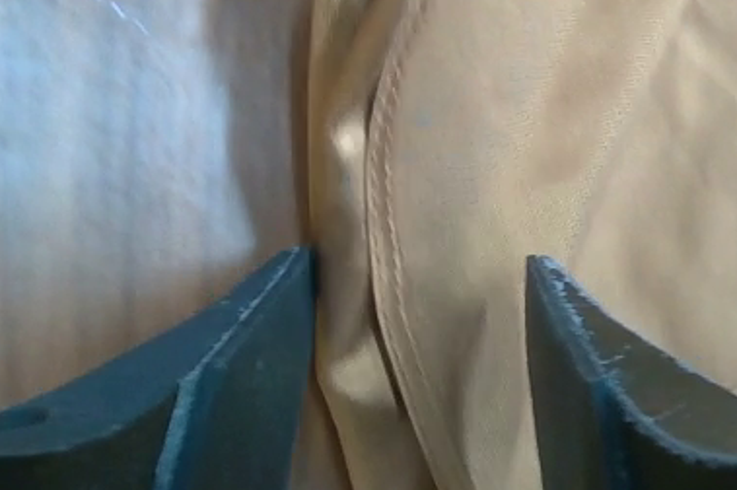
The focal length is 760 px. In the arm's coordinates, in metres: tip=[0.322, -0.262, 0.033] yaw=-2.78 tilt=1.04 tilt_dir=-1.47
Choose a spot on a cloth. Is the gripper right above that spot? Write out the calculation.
Cloth: at (631, 39)
Spot straight below the gripper: (407, 272)
Offset right in the image ≈ 0.064 m
Offset up in the image ≈ 0.058 m
Image right, in the arm's axes = (cos(yaw), sin(yaw)) = (cos(-2.78), sin(-2.78)) = (-0.935, -0.354)
Image up, in the arm's axes = (-sin(yaw), cos(yaw)) = (0.354, -0.935)
Move = offset right × image right + offset up × image up = 0.064 × (-0.935, -0.354) + 0.058 × (0.354, -0.935) = (-0.039, -0.077) m
New position = tip + move = (0.322, -0.262) + (-0.039, -0.077) = (0.283, -0.339) m
Distance to move = √((-0.039)² + (-0.077)²) = 0.086 m
Lined up (within 0.02 m)? 0.086 ≥ 0.02, so no
